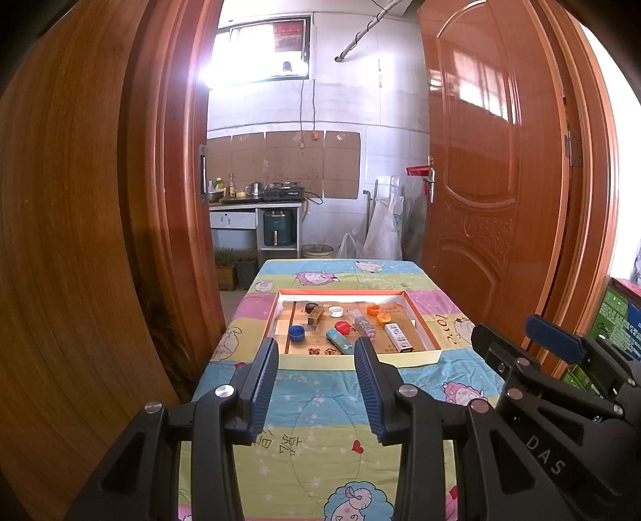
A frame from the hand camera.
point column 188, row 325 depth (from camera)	34 cm.
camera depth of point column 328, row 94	186 cm.
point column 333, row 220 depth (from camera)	228 cm.
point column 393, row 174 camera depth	216 cm.
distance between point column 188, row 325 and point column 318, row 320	25 cm.
